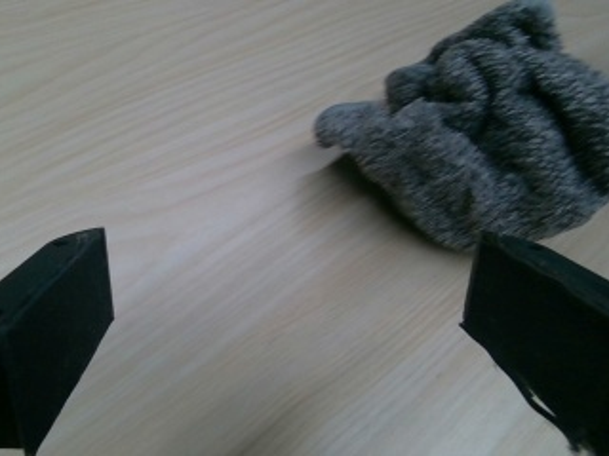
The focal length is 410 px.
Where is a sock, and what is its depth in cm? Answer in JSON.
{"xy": [497, 143], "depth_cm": 15.7}
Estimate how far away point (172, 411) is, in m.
0.136
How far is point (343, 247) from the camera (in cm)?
18.0
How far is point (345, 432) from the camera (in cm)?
13.9
